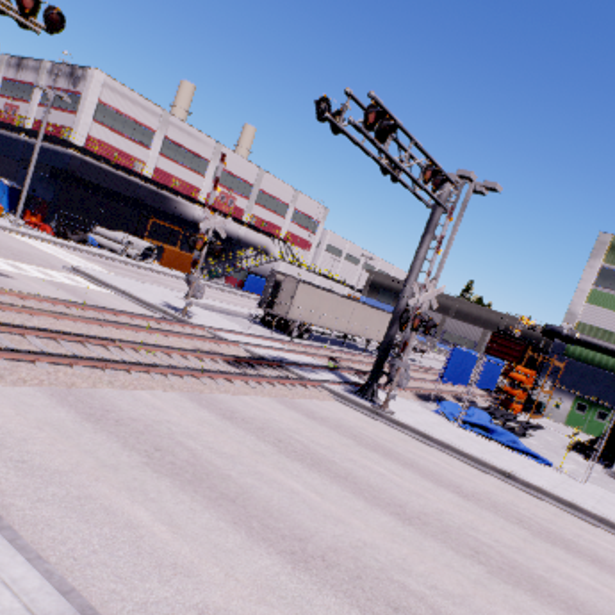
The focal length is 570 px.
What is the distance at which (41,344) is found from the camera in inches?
550

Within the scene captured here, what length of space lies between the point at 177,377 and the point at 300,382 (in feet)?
19.8

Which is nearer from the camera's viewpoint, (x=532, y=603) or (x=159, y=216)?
(x=532, y=603)

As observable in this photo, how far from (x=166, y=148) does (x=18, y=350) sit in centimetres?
5425

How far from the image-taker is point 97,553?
634 cm

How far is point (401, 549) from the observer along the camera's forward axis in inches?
366

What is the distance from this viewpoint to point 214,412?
45.0 ft

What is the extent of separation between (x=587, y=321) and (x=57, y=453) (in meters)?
43.7

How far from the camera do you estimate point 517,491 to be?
54.2 ft

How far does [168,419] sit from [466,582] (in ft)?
21.9

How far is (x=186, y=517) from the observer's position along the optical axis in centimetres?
789

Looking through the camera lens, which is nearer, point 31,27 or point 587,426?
point 31,27

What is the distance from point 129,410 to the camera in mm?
11689

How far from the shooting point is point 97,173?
5716cm

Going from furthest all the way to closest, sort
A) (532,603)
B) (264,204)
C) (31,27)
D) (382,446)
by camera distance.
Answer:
(264,204), (31,27), (382,446), (532,603)

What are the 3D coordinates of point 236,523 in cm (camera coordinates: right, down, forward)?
(-105, 324, 824)

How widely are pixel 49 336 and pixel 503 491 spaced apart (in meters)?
13.1

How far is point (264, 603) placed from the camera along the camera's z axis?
21.1ft

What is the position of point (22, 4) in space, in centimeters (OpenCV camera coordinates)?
(-790, -831, 1714)

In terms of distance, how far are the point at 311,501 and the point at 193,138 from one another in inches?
2368

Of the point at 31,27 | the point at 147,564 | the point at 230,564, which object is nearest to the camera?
the point at 147,564

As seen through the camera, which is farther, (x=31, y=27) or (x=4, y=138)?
(x=4, y=138)

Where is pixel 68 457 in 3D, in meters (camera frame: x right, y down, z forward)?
(-3.60, 2.31, 8.58)
